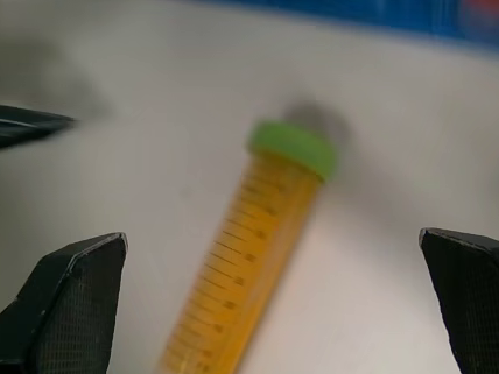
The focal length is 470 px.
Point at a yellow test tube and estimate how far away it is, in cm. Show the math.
Pixel: (294, 160)
Edge pixels: (208, 253), (275, 286)
Apparent size = sqrt((275 - 208)**2 + (286 - 253)**2) = 75 px
Actual size ~ 2.9 cm
Depth = focal length * actual size / apparent size = 470 * 2.9 / 75 = 18.2 cm
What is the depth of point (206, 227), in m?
0.194
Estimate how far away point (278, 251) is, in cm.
17.6
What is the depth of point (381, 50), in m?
0.183
